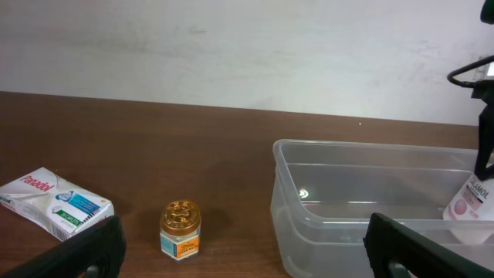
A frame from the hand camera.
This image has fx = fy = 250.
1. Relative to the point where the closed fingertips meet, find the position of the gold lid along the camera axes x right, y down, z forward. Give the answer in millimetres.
-66, 41, 153
